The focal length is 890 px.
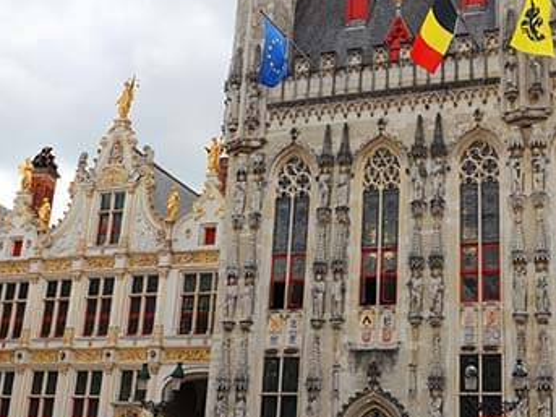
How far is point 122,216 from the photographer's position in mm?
39225

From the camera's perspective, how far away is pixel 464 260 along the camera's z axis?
29.7 metres

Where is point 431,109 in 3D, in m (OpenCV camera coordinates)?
(5.54, -3.55, 31.54)

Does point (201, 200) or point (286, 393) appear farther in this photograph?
point (201, 200)

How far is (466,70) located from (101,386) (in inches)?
755

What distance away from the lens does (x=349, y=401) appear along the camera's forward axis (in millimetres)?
29857

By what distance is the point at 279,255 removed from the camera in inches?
1295

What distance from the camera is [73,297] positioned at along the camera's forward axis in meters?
39.0

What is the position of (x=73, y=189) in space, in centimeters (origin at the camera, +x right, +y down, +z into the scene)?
(-883, -93, 4055)

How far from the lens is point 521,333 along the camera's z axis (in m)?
28.0

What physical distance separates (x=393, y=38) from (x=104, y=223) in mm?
15040

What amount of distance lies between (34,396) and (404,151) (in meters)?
18.7

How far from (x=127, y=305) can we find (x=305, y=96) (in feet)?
37.4

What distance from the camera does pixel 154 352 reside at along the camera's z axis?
1433 inches

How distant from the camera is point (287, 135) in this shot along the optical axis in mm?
33837

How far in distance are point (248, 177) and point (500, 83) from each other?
9999 millimetres

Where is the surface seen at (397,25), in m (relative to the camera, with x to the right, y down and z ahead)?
(4.62, -7.06, 33.70)

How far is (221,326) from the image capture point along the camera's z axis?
32790mm

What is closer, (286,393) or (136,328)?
(286,393)

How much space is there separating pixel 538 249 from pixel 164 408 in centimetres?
1551
